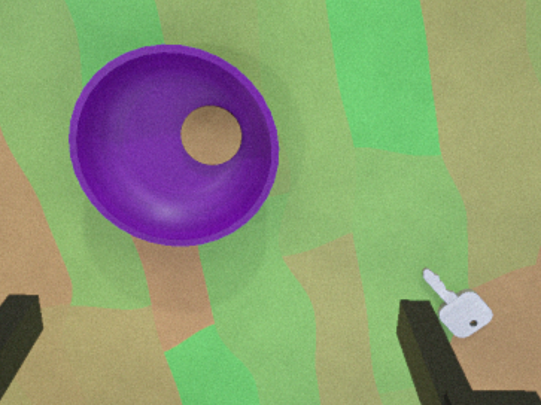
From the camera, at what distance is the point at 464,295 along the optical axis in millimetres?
271

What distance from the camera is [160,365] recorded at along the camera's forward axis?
29.2 cm

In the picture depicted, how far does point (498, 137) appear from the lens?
0.24 m

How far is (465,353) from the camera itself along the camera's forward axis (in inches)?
11.30

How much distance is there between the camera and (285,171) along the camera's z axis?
0.25m

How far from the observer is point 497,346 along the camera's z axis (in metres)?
0.28

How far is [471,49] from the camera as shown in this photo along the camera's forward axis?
232mm

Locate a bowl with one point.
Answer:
(152, 155)

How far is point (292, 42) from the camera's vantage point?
0.760ft

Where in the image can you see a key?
(459, 307)

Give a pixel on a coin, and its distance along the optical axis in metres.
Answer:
[210, 134], 0.239 metres

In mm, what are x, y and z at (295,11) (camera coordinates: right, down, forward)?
(10, -77, 227)

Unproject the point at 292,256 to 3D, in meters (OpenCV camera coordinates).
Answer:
(0.011, 0.025, 0.268)
